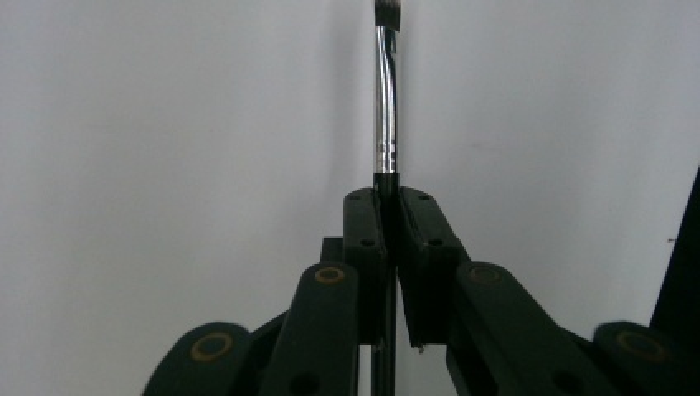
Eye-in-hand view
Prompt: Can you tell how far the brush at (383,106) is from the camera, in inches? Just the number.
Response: 4.7

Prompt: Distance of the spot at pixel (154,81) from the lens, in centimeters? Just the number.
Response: 12.7

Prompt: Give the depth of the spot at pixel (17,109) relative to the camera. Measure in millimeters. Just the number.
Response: 131

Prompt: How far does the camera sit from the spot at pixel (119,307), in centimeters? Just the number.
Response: 13.1

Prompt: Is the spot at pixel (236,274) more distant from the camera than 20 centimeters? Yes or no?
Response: No

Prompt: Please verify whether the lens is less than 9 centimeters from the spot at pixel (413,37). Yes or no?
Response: No

